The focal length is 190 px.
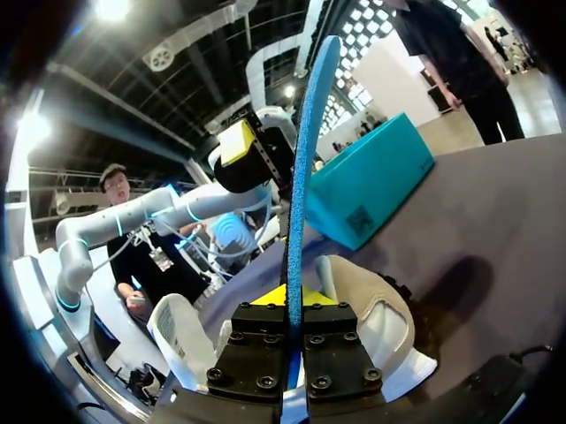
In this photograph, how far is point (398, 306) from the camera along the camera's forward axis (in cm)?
8.4

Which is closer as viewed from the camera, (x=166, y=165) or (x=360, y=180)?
(x=360, y=180)

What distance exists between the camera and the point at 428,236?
8.08 inches

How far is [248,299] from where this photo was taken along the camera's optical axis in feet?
1.579

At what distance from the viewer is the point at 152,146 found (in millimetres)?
4403

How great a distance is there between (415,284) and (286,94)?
325.66 inches

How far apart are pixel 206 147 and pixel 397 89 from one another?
719.3 cm

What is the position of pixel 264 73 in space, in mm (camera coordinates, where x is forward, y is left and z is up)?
(5118, 1088, 5110)

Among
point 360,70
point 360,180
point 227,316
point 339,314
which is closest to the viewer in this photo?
point 339,314

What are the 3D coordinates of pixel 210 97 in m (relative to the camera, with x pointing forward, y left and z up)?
(4.844, 2.842, 4.028)

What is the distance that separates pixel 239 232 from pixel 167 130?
4938 millimetres

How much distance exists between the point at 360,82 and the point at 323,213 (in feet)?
22.535

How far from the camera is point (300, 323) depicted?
80 mm

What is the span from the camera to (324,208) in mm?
308

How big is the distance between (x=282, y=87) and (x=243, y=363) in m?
8.159

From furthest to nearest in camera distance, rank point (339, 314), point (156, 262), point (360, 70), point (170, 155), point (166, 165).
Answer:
point (166, 165), point (170, 155), point (360, 70), point (156, 262), point (339, 314)

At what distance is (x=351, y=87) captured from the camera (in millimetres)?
5480

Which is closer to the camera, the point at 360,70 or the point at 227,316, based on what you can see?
the point at 227,316

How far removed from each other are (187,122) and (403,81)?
7.043 meters

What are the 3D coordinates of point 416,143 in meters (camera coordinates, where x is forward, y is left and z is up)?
(0.327, -0.268, 0.164)

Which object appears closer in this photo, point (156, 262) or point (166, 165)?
point (156, 262)

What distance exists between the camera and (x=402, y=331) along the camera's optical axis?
0.244ft

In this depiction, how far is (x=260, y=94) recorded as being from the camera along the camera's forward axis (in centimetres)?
588.1
